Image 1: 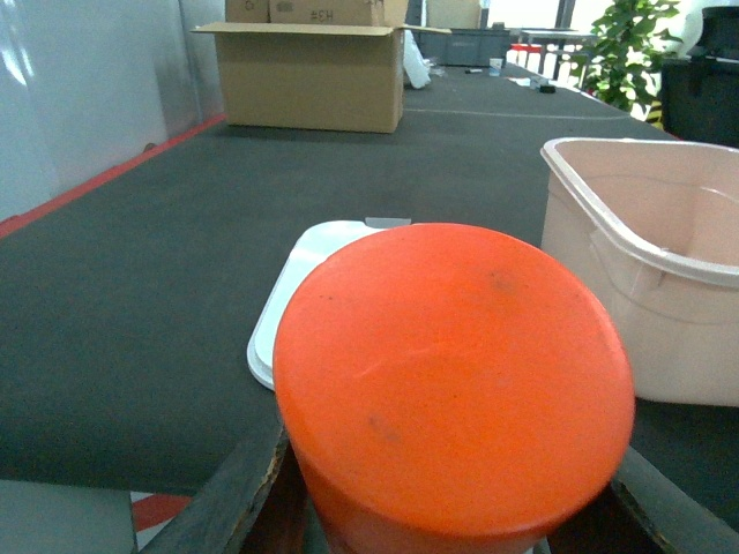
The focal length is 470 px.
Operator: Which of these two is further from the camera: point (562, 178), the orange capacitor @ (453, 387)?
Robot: point (562, 178)
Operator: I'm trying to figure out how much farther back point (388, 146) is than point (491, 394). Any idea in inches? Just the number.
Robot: 41.7
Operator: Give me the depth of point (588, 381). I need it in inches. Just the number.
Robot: 2.4
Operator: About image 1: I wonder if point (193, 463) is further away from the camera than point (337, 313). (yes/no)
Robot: yes
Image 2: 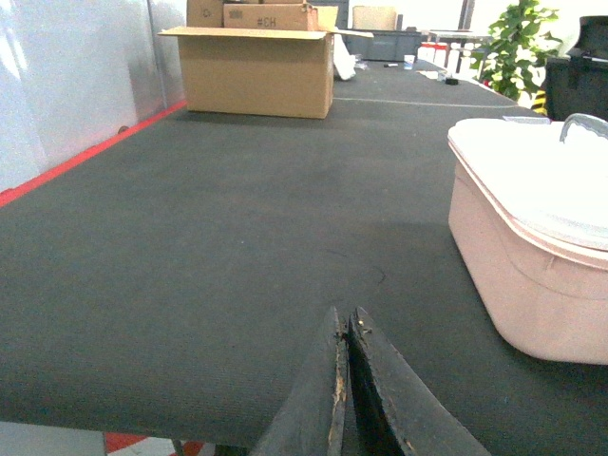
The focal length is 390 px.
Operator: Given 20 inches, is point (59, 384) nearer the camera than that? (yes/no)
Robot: yes
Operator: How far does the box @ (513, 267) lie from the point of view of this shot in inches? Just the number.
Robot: 13.9
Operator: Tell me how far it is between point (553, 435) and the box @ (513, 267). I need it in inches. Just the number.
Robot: 5.6
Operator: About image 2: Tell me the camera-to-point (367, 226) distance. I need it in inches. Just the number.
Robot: 24.1
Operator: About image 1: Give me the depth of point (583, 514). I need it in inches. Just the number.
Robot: 2.8
